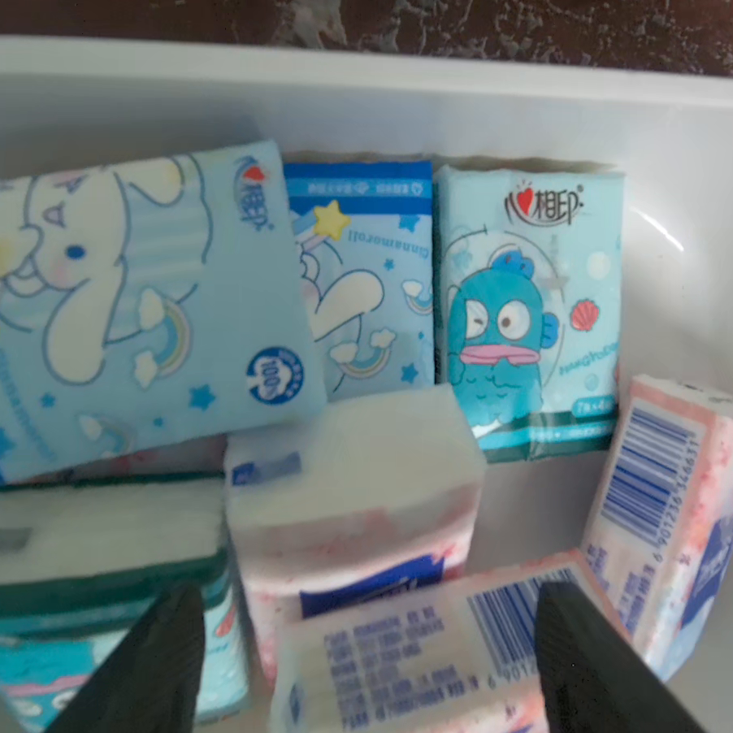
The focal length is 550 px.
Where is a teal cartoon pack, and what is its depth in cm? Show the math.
Pixel: (96, 310)
Opposite edges: (69, 171), (123, 454)
Size in pixels = sqrt((123 - 69)^2 + (454 - 171)^2) = 288 px
Actual size: about 5.0 cm
Distance from the camera = focal length * actual size / size in pixels = 550 * 5.0 / 288 = 9.5 cm
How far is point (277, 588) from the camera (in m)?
0.112
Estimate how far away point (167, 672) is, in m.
0.079
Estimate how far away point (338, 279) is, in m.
0.134
